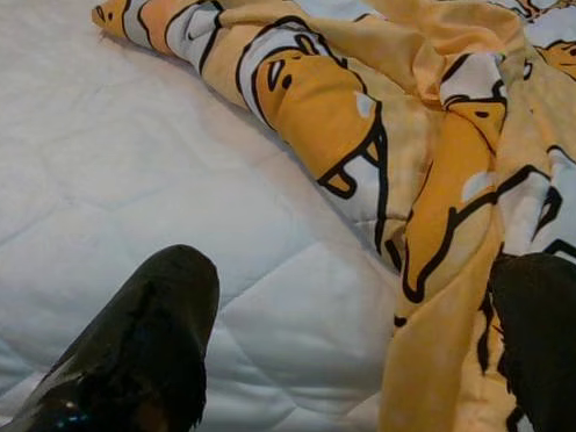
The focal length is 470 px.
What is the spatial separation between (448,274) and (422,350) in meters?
0.046

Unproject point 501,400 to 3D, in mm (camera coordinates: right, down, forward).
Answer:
(95, 83, 203)

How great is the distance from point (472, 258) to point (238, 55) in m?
0.261

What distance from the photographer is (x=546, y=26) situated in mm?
589

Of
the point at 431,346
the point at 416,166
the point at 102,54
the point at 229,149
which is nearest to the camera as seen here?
the point at 431,346

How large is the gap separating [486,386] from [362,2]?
16.69 inches

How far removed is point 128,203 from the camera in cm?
35.6

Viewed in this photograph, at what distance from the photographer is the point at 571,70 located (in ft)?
1.573

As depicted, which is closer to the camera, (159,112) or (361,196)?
(361,196)

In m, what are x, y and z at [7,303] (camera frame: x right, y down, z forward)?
(-0.189, 0.060, 0.330)

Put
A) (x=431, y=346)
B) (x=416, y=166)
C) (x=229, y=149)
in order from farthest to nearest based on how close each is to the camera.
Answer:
(x=229, y=149), (x=416, y=166), (x=431, y=346)

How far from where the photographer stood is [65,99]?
479 millimetres

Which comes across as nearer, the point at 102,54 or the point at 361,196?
the point at 361,196

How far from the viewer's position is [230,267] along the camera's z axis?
31.9 centimetres

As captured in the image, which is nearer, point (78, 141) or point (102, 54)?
point (78, 141)

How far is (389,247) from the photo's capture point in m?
0.297

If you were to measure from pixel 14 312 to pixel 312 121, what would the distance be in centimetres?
24.2

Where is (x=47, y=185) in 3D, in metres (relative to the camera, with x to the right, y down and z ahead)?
(-0.185, -0.023, 0.377)

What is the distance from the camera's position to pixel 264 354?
12.18 inches

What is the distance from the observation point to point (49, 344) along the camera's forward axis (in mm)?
328

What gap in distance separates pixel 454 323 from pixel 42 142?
1.204ft

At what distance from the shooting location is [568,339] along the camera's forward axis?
0.073 metres

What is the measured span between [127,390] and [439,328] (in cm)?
22.4
